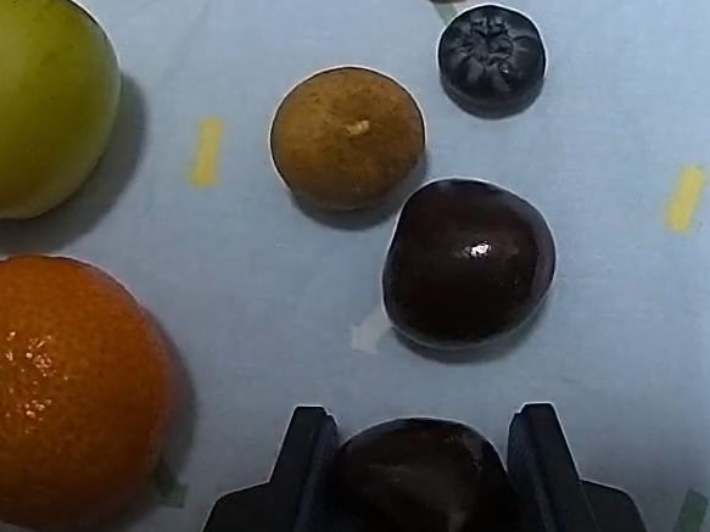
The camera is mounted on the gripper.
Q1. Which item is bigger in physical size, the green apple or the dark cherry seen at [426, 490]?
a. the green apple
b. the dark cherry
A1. a

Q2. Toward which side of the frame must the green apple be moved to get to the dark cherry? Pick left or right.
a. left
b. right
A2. b

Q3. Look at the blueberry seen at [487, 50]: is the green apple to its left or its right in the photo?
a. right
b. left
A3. b

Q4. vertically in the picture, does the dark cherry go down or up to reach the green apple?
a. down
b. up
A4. b

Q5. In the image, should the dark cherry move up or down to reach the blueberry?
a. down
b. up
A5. b

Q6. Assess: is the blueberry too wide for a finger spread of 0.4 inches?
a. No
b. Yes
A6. b

